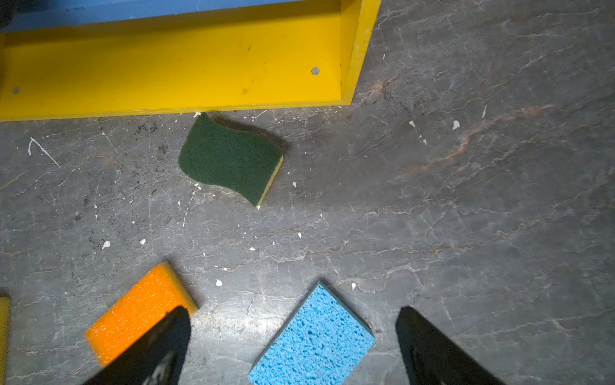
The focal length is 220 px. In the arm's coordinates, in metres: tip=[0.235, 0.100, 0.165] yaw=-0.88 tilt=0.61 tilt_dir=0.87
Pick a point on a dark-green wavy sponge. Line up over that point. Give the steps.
Dark-green wavy sponge: pixel (229, 158)
Going straight down, the gripper lands at: (308, 258)
Error right in the image: about -0.087 m
Error up in the image: about 0.106 m
Image right, in the arm's axes = (cos(yaw), sin(yaw)) = (cos(-0.88), sin(-0.88)) = (0.637, -0.771)
Image up, in the arm's axes = (-sin(yaw), cos(yaw)) = (0.771, 0.637)
Move = error right * image right + error up * image up = -0.087 * (0.637, -0.771) + 0.106 * (0.771, 0.637) = (0.026, 0.135) m
New position = tip + move = (0.235, 0.100) + (0.026, 0.135) = (0.261, 0.235) m
Distance to move = sqrt(0.026^2 + 0.135^2) = 0.137 m
Already lined up (within 0.02 m)? 0.137 >= 0.02, so no
